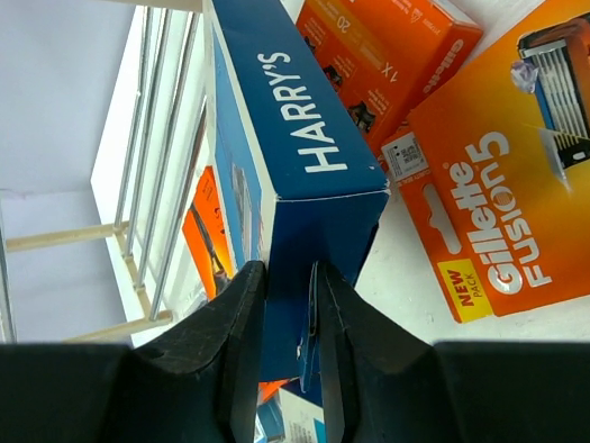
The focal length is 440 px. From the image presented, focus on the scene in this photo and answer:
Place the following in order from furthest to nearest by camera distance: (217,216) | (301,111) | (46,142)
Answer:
1. (46,142)
2. (217,216)
3. (301,111)

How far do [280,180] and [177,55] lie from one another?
1.334ft

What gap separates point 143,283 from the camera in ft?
2.068

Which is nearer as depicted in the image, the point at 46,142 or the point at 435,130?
the point at 435,130

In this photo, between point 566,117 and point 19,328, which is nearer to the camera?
point 566,117

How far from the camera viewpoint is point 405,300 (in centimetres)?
25.9

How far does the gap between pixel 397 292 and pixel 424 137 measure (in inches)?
3.95

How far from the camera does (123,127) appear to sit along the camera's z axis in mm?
671

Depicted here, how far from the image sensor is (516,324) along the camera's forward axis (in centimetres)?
20.5

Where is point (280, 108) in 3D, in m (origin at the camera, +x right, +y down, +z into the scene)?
(-0.005, -0.036, 0.140)

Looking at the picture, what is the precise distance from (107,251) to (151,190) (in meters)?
0.387

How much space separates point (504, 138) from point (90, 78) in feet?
2.109

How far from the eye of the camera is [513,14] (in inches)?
7.27

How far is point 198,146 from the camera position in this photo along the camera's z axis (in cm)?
41.4

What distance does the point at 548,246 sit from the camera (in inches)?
6.50

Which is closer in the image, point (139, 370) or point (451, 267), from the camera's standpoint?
point (139, 370)

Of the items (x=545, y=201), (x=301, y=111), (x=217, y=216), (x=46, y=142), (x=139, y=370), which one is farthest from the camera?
(x=46, y=142)

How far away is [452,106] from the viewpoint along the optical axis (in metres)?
0.190

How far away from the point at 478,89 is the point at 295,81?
0.079 meters

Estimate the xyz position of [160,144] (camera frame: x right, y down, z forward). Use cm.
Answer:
(-16.6, -9.5, 54.0)

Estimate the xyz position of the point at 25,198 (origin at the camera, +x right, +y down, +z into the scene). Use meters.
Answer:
(-0.539, -0.046, 0.872)

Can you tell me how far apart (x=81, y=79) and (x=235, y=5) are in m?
0.543

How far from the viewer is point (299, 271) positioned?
134 mm
